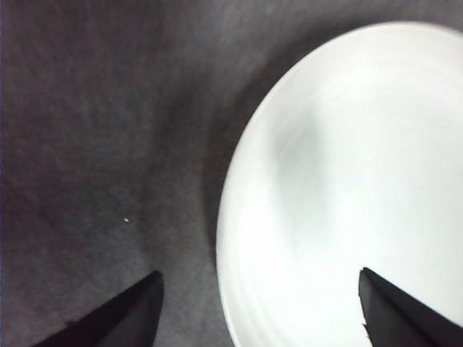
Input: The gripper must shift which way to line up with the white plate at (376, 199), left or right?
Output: Looks like right.
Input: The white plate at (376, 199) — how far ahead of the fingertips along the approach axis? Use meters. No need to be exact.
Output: Around 0.07 m to go.
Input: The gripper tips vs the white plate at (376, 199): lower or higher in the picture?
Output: In the picture, the gripper tips appear lower than the white plate at (376, 199).
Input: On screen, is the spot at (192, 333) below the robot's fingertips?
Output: Yes.
